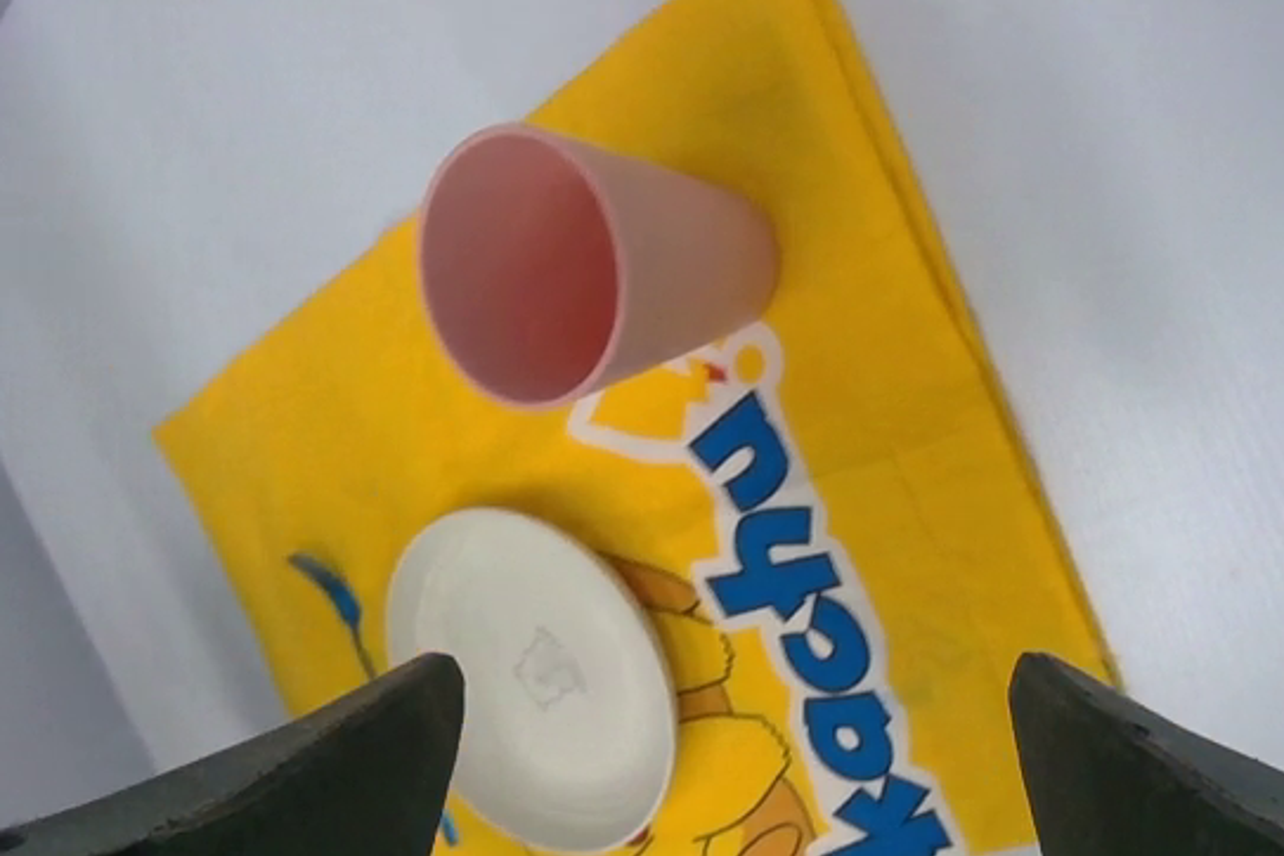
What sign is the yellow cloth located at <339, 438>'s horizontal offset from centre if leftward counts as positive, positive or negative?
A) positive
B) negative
A
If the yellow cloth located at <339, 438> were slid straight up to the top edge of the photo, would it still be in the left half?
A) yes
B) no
A
